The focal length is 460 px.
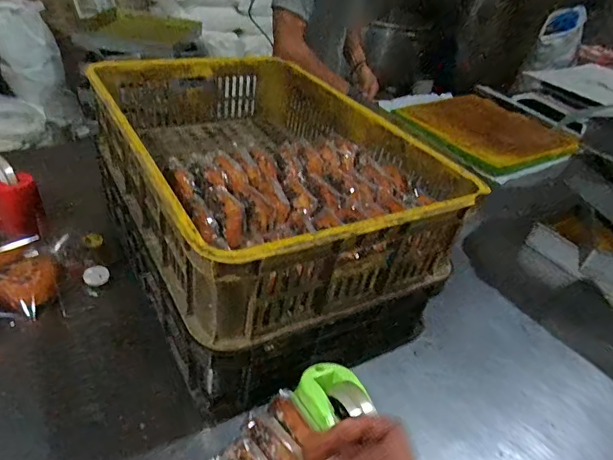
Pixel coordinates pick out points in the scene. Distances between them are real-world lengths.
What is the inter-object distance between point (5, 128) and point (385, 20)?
1942mm

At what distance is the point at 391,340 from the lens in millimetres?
674

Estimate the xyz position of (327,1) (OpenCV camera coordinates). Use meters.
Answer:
(0.050, -0.561, 1.125)

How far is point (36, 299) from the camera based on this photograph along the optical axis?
683mm

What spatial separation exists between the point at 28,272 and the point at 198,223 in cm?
34.0

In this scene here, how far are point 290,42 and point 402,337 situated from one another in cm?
93.1

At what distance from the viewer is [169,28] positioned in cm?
243.3

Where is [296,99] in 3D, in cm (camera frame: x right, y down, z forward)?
(-2.1, -27.2, 95.7)

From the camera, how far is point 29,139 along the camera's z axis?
2.207 meters

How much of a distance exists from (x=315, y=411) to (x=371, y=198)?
302 millimetres

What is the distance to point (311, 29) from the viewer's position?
47.88 inches

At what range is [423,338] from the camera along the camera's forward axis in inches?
26.96

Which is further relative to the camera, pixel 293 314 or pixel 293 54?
pixel 293 54

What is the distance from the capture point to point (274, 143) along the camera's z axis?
2.510ft

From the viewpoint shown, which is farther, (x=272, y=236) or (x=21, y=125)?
(x=21, y=125)

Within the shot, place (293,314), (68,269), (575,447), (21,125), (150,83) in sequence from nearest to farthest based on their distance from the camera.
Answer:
(293,314)
(575,447)
(68,269)
(150,83)
(21,125)

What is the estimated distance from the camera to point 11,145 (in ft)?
7.007

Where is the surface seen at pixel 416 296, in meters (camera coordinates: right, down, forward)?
(0.155, 0.094, 0.659)

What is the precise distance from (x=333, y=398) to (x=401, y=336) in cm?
19.1

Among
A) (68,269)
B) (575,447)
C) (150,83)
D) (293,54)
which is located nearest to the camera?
(575,447)

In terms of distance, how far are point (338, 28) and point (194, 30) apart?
1.483 meters

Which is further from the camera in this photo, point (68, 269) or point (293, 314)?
point (68, 269)

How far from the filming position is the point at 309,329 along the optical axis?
58.6cm
